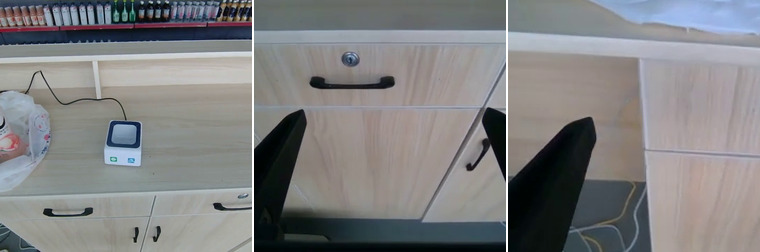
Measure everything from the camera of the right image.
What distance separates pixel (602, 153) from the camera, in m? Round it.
1.16 meters.
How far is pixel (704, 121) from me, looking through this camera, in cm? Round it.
34 centimeters.
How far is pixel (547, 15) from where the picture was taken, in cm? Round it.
33 centimeters.
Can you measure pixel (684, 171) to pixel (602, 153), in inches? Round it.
30 inches.
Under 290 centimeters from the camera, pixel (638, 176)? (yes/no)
Yes.
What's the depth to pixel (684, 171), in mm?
409 millimeters.
